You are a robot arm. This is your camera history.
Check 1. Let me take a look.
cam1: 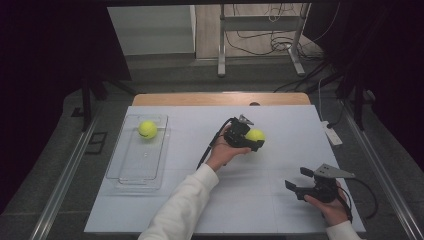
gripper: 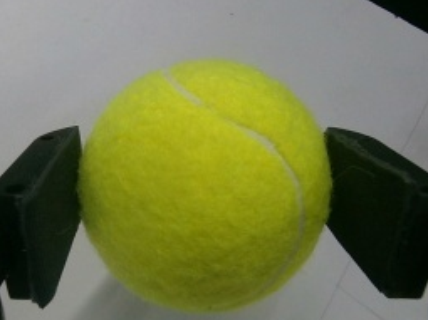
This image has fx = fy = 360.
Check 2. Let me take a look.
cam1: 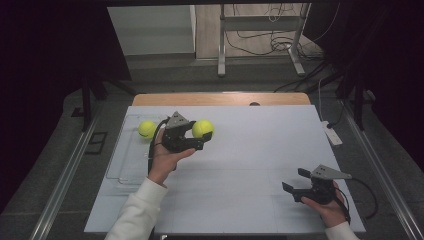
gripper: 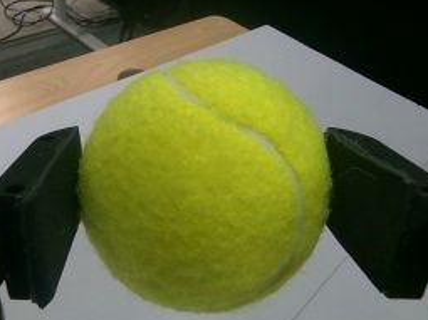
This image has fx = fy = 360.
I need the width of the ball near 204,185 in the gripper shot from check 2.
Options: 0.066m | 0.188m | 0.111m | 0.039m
0.066m
